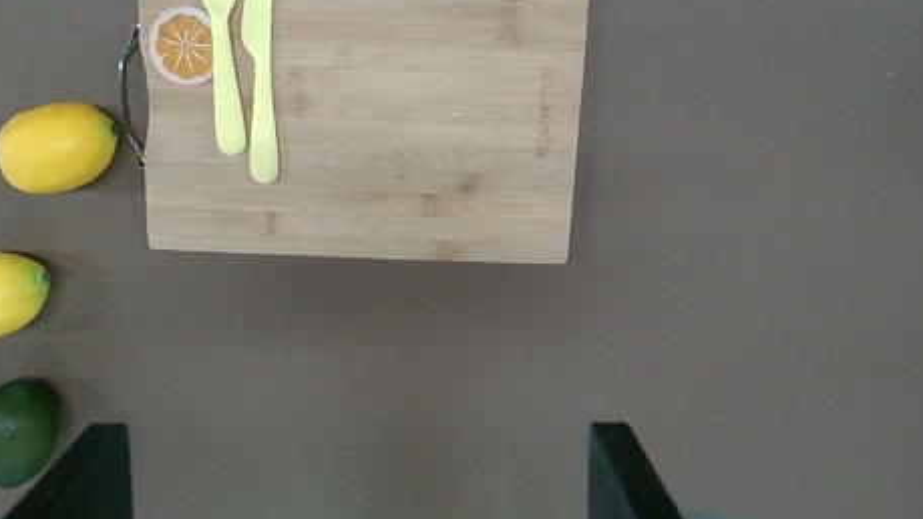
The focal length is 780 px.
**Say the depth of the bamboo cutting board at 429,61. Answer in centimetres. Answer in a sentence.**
The camera is 57.9 centimetres from the bamboo cutting board at 429,61.

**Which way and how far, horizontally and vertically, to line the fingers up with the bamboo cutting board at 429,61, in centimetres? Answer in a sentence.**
I'd say 2.3 centimetres right and 8.7 centimetres up.

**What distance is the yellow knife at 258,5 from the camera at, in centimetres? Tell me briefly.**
Depth: 56.8 centimetres.

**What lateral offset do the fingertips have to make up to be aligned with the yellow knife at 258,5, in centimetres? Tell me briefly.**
Just about 10.1 centimetres left.

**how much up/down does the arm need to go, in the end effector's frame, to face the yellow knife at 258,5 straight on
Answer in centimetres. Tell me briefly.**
Just 12.8 centimetres up.

